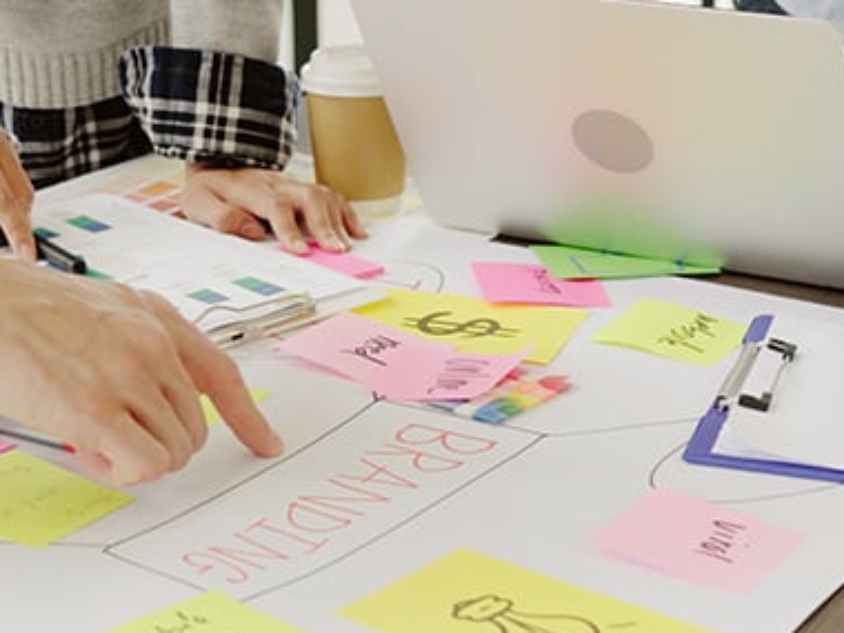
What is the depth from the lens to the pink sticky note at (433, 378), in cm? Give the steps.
Edge pixels: (371, 376), (509, 375)
Real size across the view ≈ 8.4 cm
Size in pixels = √((509 - 371)² + (376 - 375)²) = 138 px
Focal length ≈ 1730 px
Depth = focal length × real size / size in pixels = 1730 × 8.4 / 138 = 105.3 cm
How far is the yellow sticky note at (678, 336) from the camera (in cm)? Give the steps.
Edge pixels: (612, 318), (740, 346)
Real size across the view ≈ 8.6 cm
Size in pixels = √((740 - 612)² + (346 - 318)²) = 131 px
Depth = focal length × real size / size in pixels = 1730 × 8.6 / 131 = 113.6 cm
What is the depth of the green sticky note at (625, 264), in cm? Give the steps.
Edge pixels: (534, 255), (719, 273)
Real size across the view ≈ 13.6 cm
Size in pixels = √((719 - 534)² + (273 - 255)²) = 186 px
Depth = focal length × real size / size in pixels = 1730 × 13.6 / 186 = 126.5 cm
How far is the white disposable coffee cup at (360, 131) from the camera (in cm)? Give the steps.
Edge pixels: (340, 45), (367, 218)
Real size across the view ≈ 14.2 cm
Size in pixels = √((367 - 340)² + (218 - 45)²) = 175 px
Depth = focal length × real size / size in pixels = 1730 × 14.2 / 175 = 140.4 cm
